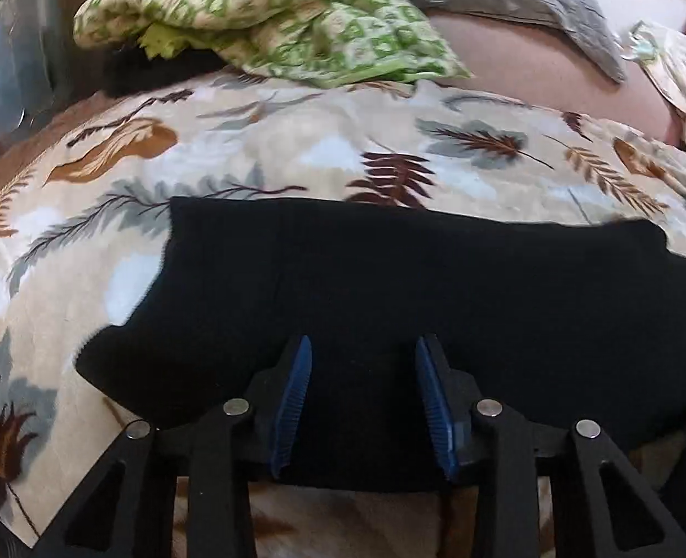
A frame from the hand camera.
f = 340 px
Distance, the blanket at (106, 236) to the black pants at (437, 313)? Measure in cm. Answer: About 20.0 cm, straight-line.
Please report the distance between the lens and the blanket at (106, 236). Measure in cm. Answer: Around 18.0 cm.
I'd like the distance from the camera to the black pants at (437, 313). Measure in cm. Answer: Close to 13.3 cm.
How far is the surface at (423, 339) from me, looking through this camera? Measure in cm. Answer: 11.0 cm or so.
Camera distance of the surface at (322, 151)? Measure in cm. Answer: It's roughly 23.1 cm from the lens.
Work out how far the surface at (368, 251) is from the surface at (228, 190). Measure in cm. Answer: 12.2 cm or so.
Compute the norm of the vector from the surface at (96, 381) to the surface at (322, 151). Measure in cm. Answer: Roughly 20.1 cm in a straight line.
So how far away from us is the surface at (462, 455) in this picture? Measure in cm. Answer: It's roughly 6.4 cm from the lens.
